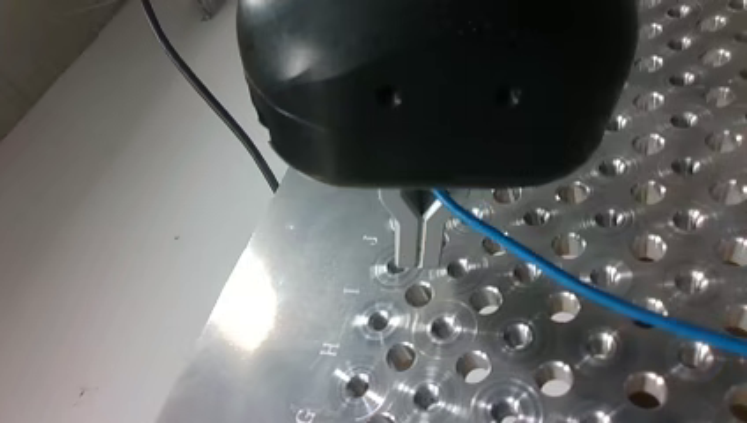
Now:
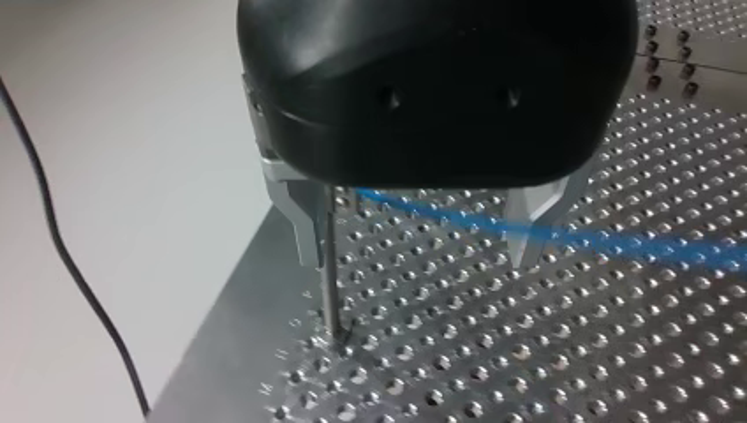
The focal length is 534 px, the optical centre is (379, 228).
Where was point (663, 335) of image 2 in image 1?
out of view
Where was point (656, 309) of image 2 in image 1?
out of view
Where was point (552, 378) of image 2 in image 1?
out of view
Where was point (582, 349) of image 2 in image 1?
out of view
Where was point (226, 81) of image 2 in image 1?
out of view
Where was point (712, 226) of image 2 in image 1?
out of view
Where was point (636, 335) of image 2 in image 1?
out of view
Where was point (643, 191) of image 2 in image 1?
out of view
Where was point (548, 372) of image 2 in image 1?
out of view
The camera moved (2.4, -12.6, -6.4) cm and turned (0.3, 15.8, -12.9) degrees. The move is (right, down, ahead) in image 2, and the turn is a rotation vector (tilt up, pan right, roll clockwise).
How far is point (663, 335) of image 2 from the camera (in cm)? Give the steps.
Same point in image 1: out of view, so can't triangulate
Estimated depth ≈ 30.0 cm
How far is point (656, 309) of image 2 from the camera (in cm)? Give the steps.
Same point in image 1: out of view, so can't triangulate
Estimated depth ≈ 31.3 cm
